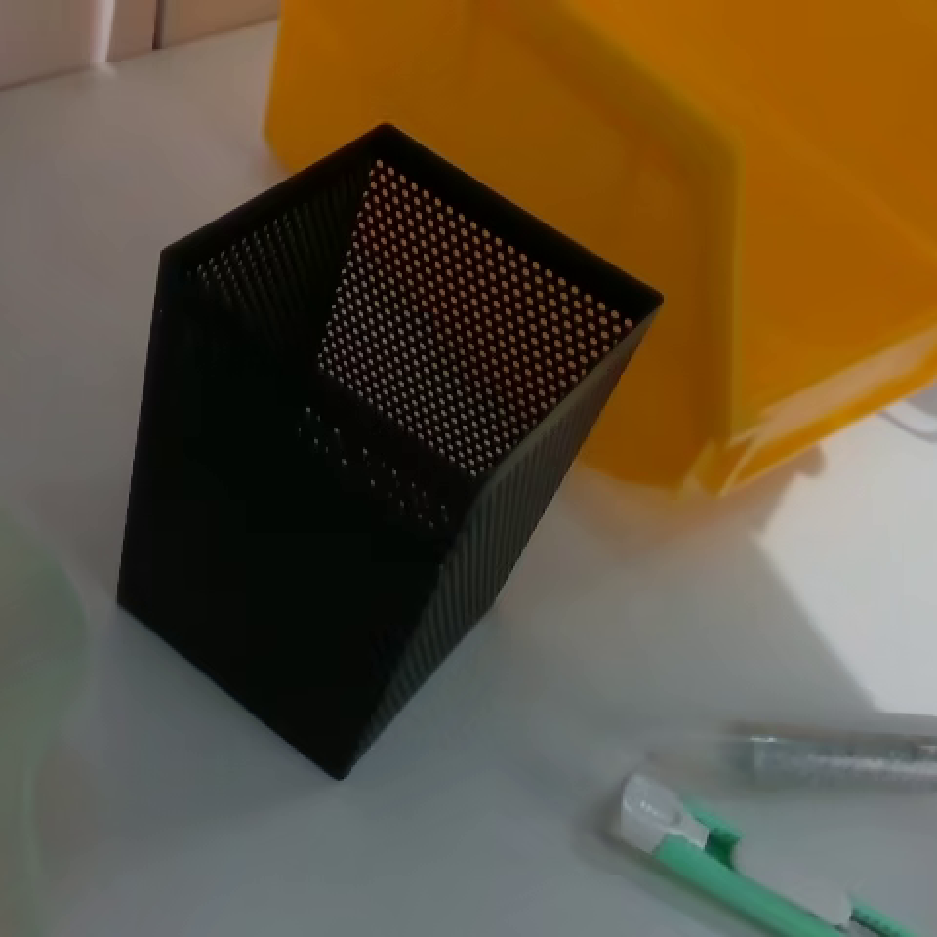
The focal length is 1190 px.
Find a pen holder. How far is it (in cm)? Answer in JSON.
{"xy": [371, 451], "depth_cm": 20.4}
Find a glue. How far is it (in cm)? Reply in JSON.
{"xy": [861, 752], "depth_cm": 29.8}
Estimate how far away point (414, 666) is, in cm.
26.1
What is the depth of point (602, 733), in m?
0.296
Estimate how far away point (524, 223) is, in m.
0.244
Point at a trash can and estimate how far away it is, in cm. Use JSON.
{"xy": [684, 196], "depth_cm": 27.4}
